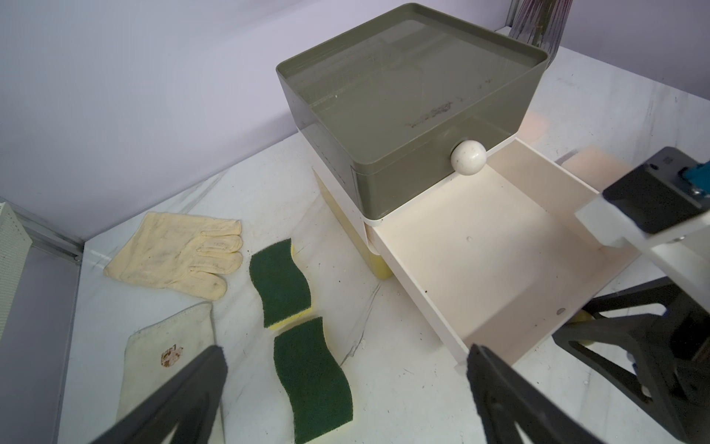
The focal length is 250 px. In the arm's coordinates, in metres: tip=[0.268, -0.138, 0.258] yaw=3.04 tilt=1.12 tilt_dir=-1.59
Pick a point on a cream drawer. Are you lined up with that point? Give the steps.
Cream drawer: pixel (423, 295)
Going straight down, the gripper lands at: (385, 400)
Error right in the image ≈ 0.045 m
Error up in the image ≈ 0.061 m
Image right, in the arm's axes = (cos(yaw), sin(yaw)) = (cos(3.04), sin(3.04)) = (-0.995, 0.101)
Image up, in the arm's axes = (-sin(yaw), cos(yaw)) = (-0.101, -0.995)
Move = error right × image right + error up × image up = 0.045 × (-0.995, 0.101) + 0.061 × (-0.101, -0.995) = (-0.051, -0.056) m
New position = tip + move = (0.268, -0.138) + (-0.051, -0.056) = (0.217, -0.194) m
Length of the move = √((-0.051)² + (-0.056)²) = 0.076 m
Lined up (within 0.02 m)? 0.076 ≥ 0.02, so no
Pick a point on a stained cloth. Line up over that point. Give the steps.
Stained cloth: pixel (165, 368)
Going straight down, the gripper lands at: (385, 400)
Error right in the image ≈ -0.294 m
Error up in the image ≈ 0.035 m
Image right, in the arm's axes = (cos(yaw), sin(yaw)) = (cos(3.04), sin(3.04)) = (-0.995, 0.101)
Image up, in the arm's axes = (-sin(yaw), cos(yaw)) = (-0.101, -0.995)
Move = error right × image right + error up × image up = -0.294 × (-0.995, 0.101) + 0.035 × (-0.101, -0.995) = (0.289, -0.065) m
New position = tip + move = (0.268, -0.138) + (0.289, -0.065) = (0.557, -0.203) m
Length of the move = √(0.289² + (-0.065)²) = 0.296 m
Already lined up (within 0.02 m)? 0.296 ≥ 0.02, so no
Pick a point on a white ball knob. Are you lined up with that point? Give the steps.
White ball knob: pixel (468, 157)
Going straight down, the gripper lands at: (385, 400)
Error right in the image ≈ 0.095 m
Error up in the image ≈ 0.151 m
Image right, in the arm's axes = (cos(yaw), sin(yaw)) = (cos(3.04), sin(3.04)) = (-0.995, 0.101)
Image up, in the arm's axes = (-sin(yaw), cos(yaw)) = (-0.101, -0.995)
Move = error right × image right + error up × image up = 0.095 × (-0.995, 0.101) + 0.151 × (-0.101, -0.995) = (-0.110, -0.141) m
New position = tip + move = (0.268, -0.138) + (-0.110, -0.141) = (0.158, -0.279) m
Length of the move = √((-0.110)² + (-0.141)²) = 0.179 m
Lined up (within 0.02 m)? 0.179 ≥ 0.02, so no
